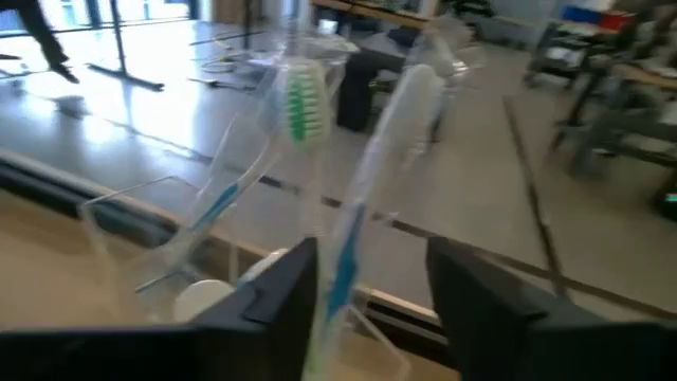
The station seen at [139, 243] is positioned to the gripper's left.
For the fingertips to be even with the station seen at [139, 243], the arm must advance 13.9 cm.
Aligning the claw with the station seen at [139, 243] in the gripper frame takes 17.3 cm to the left and 7.8 cm down.
